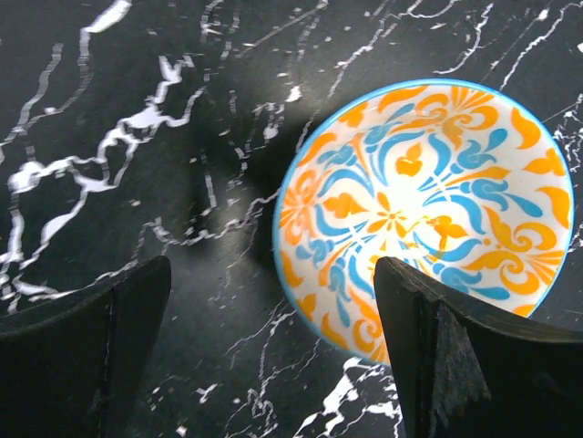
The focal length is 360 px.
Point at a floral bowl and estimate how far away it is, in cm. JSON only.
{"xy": [434, 173], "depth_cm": 17.7}
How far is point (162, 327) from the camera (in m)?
0.211
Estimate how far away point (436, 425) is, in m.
0.092
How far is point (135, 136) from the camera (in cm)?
18.3
